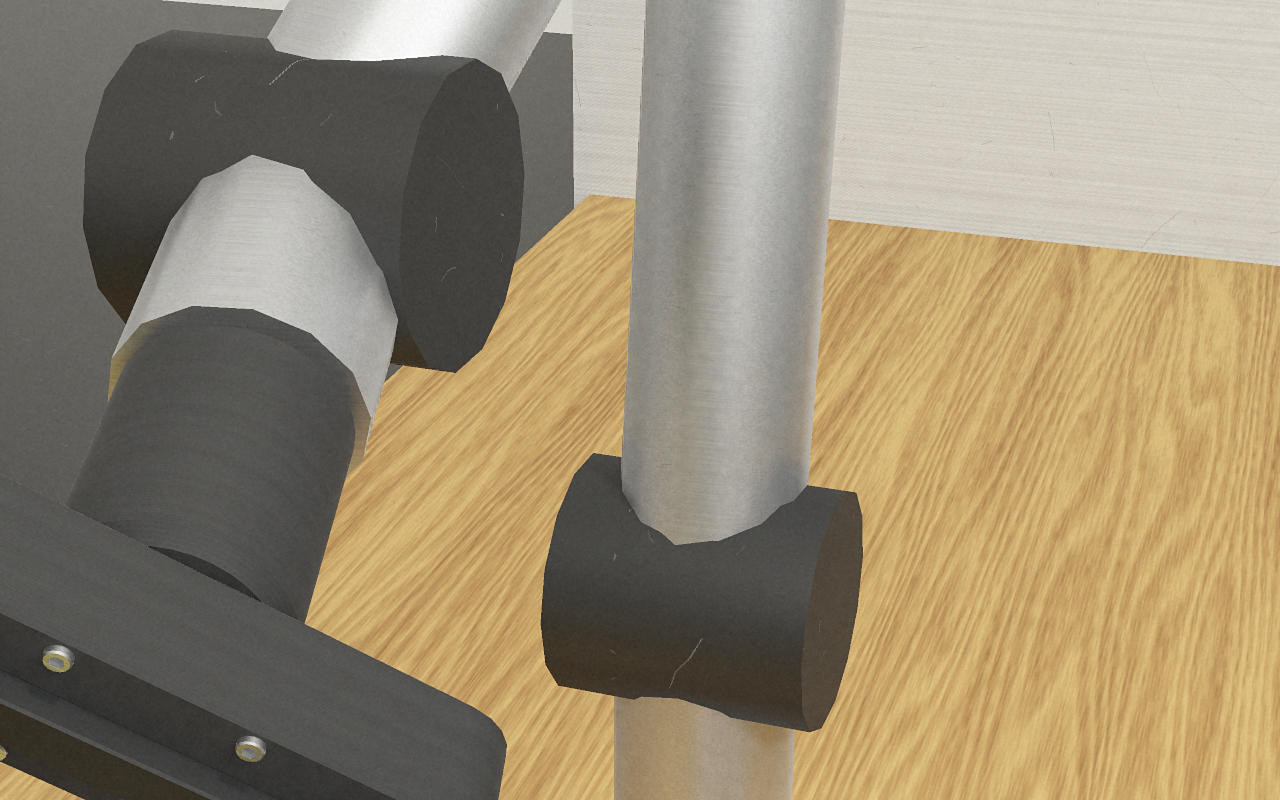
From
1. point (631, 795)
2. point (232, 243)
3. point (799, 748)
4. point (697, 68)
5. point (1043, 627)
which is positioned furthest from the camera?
point (1043, 627)

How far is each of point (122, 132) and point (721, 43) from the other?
0.16 meters

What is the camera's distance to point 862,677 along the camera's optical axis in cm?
91.6

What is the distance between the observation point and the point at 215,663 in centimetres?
35.2

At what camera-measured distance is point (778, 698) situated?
569 mm

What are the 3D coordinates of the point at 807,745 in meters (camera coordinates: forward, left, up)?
(0.868, -0.067, -0.138)

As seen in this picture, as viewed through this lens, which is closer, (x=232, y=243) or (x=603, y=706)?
(x=232, y=243)

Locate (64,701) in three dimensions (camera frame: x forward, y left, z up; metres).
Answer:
(0.347, 0.092, -0.048)

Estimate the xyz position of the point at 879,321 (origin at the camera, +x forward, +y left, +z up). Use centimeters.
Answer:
(129.3, -14.2, 4.7)

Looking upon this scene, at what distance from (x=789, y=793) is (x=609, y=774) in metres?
0.24

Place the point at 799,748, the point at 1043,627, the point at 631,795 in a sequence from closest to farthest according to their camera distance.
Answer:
the point at 631,795 → the point at 799,748 → the point at 1043,627

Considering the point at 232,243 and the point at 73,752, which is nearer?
the point at 73,752

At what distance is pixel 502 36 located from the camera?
1.529ft

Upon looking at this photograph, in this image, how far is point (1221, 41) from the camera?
4.406ft

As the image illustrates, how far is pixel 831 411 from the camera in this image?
1.17m

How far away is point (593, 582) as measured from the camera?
1.887 feet

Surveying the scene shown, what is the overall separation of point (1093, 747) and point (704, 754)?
12.71 inches

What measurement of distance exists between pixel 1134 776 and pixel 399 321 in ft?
1.65

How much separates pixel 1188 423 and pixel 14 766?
89.2 centimetres

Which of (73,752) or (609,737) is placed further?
(609,737)

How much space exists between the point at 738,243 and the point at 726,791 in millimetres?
155

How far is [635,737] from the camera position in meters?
0.60

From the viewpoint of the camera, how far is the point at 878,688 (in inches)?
35.76
